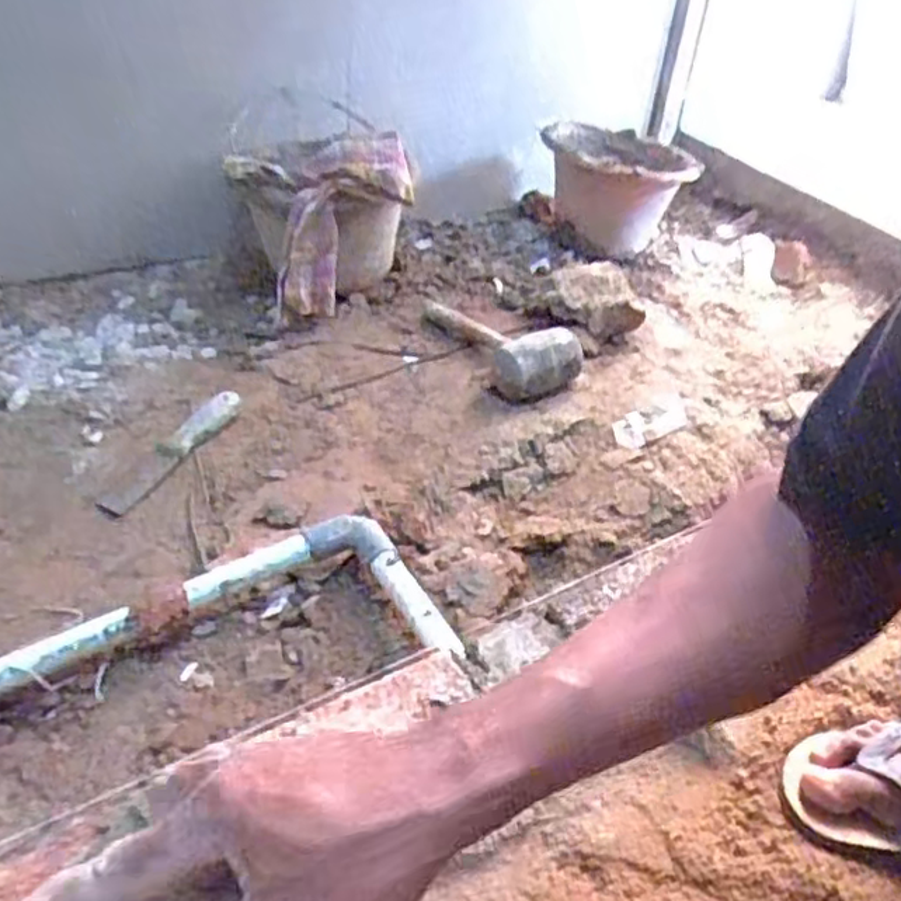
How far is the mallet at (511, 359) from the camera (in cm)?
110.7
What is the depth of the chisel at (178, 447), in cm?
88.4
